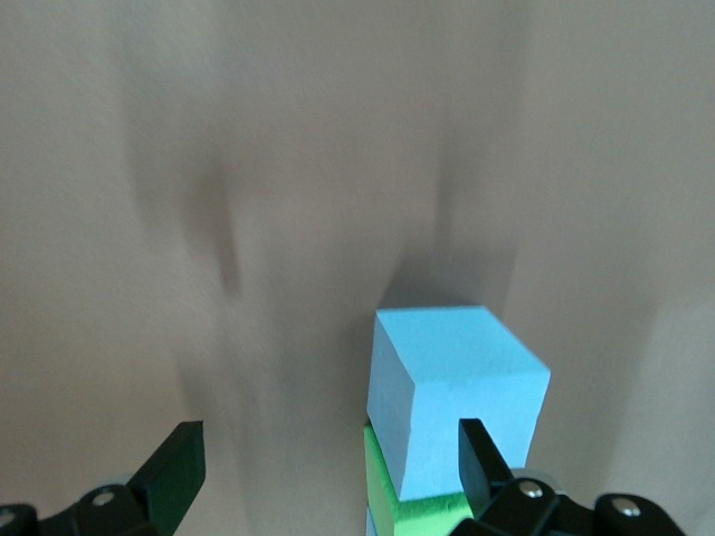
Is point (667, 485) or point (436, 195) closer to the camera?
point (436, 195)

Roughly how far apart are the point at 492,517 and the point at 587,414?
22.2 cm

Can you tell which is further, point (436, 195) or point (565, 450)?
point (565, 450)

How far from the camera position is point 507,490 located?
0.342 ft

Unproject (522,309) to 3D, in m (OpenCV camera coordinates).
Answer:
(0.087, 0.022, 0.232)

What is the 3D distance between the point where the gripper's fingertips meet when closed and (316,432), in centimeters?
7.1

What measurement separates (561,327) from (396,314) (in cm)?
10.2

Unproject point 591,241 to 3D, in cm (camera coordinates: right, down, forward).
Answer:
(12.1, -1.5, 22.4)

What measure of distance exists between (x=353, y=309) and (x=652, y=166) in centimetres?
16.6

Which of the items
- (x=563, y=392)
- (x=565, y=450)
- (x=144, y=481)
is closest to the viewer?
(x=144, y=481)

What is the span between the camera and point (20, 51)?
0.476 feet

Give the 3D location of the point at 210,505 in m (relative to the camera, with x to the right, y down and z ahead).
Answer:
(-0.082, 0.129, 0.234)

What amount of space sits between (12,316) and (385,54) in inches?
7.33

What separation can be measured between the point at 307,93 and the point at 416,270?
9.3 cm

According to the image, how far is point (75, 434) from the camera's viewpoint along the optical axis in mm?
199

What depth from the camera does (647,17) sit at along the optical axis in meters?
0.18

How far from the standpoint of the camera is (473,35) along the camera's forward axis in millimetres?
173

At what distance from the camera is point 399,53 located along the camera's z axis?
170mm

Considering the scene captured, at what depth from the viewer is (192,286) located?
190 mm

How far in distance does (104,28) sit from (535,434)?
0.30 metres

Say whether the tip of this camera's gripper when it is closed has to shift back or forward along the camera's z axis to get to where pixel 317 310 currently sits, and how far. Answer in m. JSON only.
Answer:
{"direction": "forward", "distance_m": 0.043}

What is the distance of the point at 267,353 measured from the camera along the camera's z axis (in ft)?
0.68

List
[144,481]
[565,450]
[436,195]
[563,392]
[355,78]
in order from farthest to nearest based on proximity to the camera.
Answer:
[565,450], [563,392], [436,195], [355,78], [144,481]

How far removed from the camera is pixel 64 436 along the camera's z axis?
0.20 meters

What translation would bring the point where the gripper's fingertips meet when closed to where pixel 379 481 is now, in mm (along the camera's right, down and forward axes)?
(20, 38, 35)

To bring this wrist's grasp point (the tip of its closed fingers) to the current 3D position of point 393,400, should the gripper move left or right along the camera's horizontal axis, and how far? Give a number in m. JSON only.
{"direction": "right", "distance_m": 0.025}

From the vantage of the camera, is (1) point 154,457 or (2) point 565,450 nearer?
(1) point 154,457
